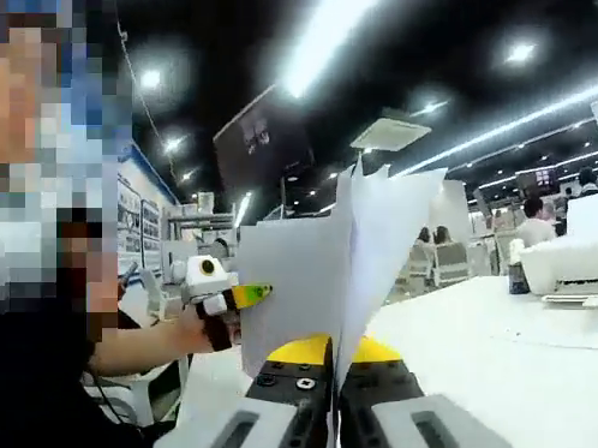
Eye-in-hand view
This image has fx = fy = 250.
I'd like the distance from the camera to the spot at column 299, row 65.
about 2.04 meters
depth check: the spot at column 508, row 81 vs the spot at column 467, row 41, which is farther
the spot at column 508, row 81
Depth of the spot at column 352, row 119 from the viewer?
about 3.16 meters
What's the straight distance from the spot at column 352, row 119 over to the spot at column 377, row 129?
about 0.38 meters
